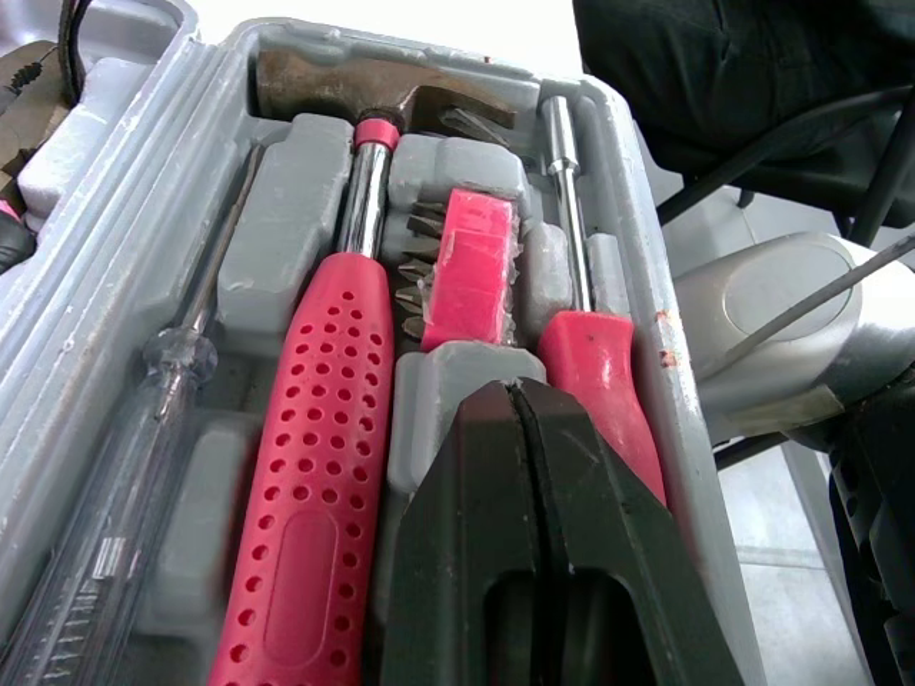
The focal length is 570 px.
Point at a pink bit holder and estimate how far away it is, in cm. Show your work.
Position in the image: (469, 272)
Endpoints: (434, 268), (512, 278)
Span in the image = sqrt((512 - 434)**2 + (278 - 268)**2) = 79 px
Actual span ~ 1.8 cm
Distance from the camera = focal length * actual span / span in the image = 570 * 1.8 / 79 = 13.0 cm
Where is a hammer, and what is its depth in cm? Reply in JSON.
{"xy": [322, 428], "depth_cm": 9.8}
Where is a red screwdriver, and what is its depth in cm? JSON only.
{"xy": [592, 373], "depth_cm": 11.4}
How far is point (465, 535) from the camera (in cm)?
6.0
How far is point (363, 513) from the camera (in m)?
0.093
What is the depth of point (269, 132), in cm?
14.5
